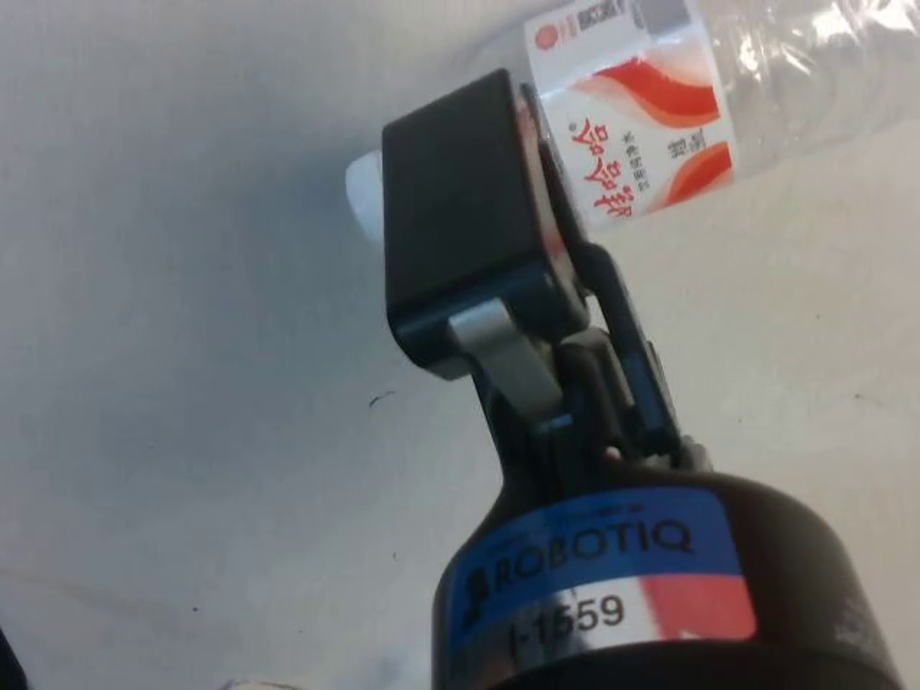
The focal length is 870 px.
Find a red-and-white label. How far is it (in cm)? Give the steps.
Position in the image: (627, 85)
Endpoints: (549, 127), (716, 74)
Span in pixels = sqrt((716 - 549)**2 + (127 - 74)**2) = 175 px
Physical span ~ 4.8 cm
Depth = focal length * physical span / span in pixels = 870 * 4.8 / 175 = 23.9 cm
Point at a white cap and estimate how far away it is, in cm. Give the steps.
Position in the image: (365, 173)
Endpoints: (365, 155), (365, 236)
Span in pixels = 236 - 155 = 81 px
Physical span ~ 2.7 cm
Depth = focal length * physical span / span in pixels = 870 * 2.7 / 81 = 29.0 cm
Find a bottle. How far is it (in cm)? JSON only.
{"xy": [672, 99], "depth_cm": 24.9}
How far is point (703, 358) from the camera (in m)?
0.396
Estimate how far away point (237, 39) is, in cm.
29.4
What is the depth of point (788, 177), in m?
0.335
